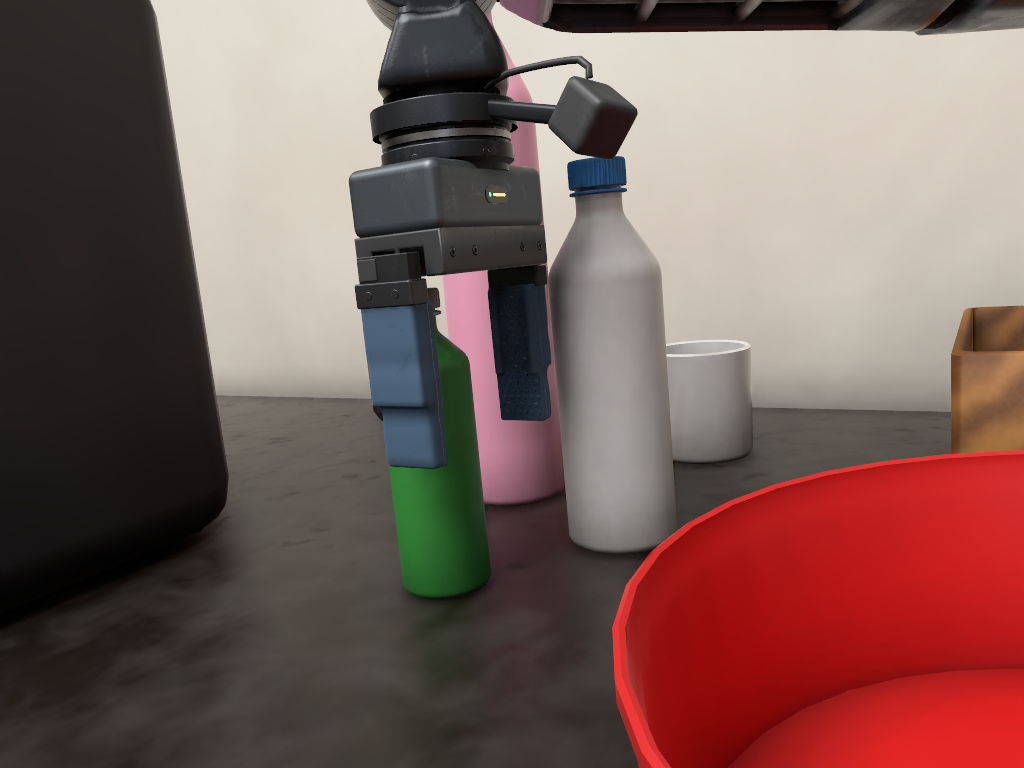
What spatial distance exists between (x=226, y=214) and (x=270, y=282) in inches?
4.69

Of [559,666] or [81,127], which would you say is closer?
[559,666]

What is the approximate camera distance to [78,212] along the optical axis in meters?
0.459

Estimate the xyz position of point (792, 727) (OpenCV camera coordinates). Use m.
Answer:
(0.097, 0.119, 0.279)

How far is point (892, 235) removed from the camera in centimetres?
69.9

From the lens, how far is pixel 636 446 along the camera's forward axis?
1.443 ft

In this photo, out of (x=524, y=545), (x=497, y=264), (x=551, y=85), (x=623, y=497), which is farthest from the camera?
(x=551, y=85)

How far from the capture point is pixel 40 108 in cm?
44.1

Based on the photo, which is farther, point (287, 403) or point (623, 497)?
point (287, 403)

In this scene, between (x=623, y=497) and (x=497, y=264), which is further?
(x=623, y=497)

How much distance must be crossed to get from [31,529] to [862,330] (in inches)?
25.99

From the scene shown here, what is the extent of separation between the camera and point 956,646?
0.993 ft

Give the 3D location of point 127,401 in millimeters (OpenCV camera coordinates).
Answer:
(-233, 11, 486)

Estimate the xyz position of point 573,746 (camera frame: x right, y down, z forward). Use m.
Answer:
(0.022, 0.129, 0.286)

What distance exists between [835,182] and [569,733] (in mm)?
585

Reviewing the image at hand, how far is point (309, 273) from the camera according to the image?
105.7 centimetres

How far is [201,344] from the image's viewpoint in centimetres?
53.6

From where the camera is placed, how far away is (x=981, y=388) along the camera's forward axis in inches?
16.66

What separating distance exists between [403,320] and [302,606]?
179 mm

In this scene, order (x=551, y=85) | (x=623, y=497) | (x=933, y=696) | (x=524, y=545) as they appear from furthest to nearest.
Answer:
(x=551, y=85), (x=524, y=545), (x=623, y=497), (x=933, y=696)

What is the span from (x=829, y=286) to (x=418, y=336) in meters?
0.516

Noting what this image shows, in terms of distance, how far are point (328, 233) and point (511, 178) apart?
686 millimetres

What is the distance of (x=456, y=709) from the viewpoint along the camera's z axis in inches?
12.44
